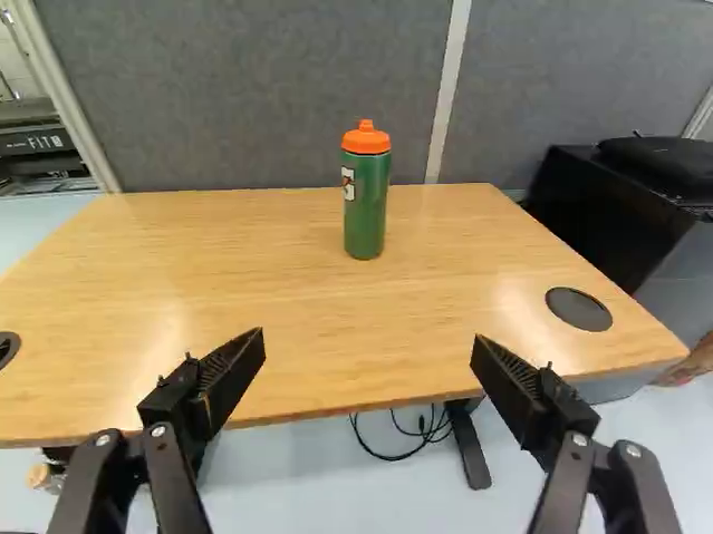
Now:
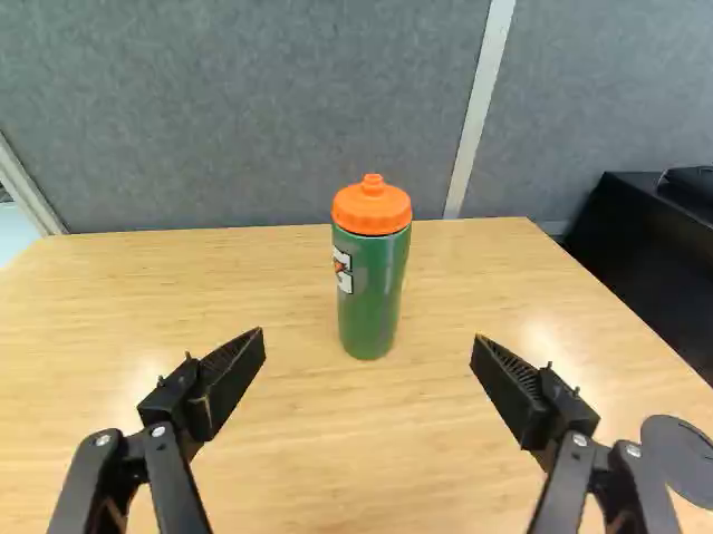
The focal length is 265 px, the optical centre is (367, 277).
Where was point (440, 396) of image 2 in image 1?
[412, 277]
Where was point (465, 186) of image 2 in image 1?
[440, 157]
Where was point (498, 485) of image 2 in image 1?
[445, 314]
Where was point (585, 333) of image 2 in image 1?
[518, 249]
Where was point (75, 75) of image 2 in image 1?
[143, 62]
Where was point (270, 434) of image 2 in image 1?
[302, 292]
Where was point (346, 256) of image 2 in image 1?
[351, 171]
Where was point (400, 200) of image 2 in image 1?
[382, 135]
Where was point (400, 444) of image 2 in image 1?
[384, 297]
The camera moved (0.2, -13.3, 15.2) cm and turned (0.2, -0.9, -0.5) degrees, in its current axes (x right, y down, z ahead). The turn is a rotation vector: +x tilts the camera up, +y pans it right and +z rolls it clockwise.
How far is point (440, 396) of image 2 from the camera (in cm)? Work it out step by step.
Same point in image 1: (412, 277)
Lens distortion: small
With the camera's turn undone = (412, 277) rotated by (-0.2, 0.9, 0.5) degrees = (416, 278)
Disparity in y = 278 − 396 = -118 px
Pixels from centre = 278 − 277 = 1 px
Depth = (focal length × move down − pixels from centre × move ahead) / disparity = (265 × (-13.3) − 1 × 15.2) / (-118) = (-3524.5 − 15.2) / (-118) = -3539.7 / (-118) = 30.0 cm
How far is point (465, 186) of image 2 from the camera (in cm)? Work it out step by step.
Same point in image 1: (440, 157)
Lens distortion: small
With the camera's turn undone = (440, 157) rotated by (-0.2, 0.9, 0.5) degrees = (445, 158)
Disparity in y = 158 − 186 = -28 px
Pixels from centre = 158 − 277 = -119 px
Depth = (focal length × move down − pixels from centre × move ahead) / disparity = (265 × (-13.3) − (-119) × 15.2) / (-28) = (-3524.5 − (-1808.8)) / (-28) = -1715.7 / (-28) = 61.3 cm
